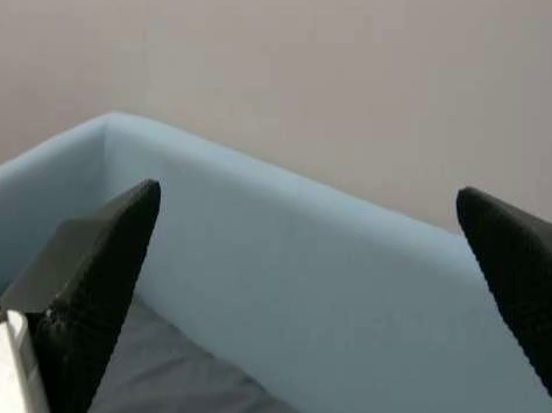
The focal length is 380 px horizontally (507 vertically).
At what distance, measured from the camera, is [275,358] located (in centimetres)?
88.5

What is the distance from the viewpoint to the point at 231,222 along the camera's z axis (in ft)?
3.02

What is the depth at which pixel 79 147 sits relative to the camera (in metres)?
1.13

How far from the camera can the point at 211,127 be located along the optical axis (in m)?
1.09

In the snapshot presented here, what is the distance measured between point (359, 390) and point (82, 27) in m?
1.24

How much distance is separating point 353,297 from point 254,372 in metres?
0.30

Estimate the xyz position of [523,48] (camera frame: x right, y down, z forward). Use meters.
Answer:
(0.470, -0.226, 0.709)

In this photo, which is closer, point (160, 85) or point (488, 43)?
point (488, 43)

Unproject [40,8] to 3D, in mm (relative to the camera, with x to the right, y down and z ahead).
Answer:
(-878, -552, 1386)

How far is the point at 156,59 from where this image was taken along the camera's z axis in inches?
45.30

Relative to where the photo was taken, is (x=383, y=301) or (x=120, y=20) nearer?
(x=383, y=301)

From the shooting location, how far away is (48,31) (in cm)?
138.2

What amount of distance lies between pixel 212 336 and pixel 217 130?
1.405 feet

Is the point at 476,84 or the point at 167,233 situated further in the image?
the point at 167,233

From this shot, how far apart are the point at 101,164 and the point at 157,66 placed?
11.37 inches

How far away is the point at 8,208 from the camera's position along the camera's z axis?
40.02 inches

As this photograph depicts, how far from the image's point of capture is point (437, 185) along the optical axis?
0.82m

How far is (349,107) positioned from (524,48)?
0.35 meters

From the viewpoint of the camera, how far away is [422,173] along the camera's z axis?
0.83 metres

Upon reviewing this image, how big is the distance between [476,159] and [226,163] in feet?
1.83

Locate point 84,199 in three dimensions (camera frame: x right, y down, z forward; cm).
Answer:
(-58.8, -1.6, 115.3)
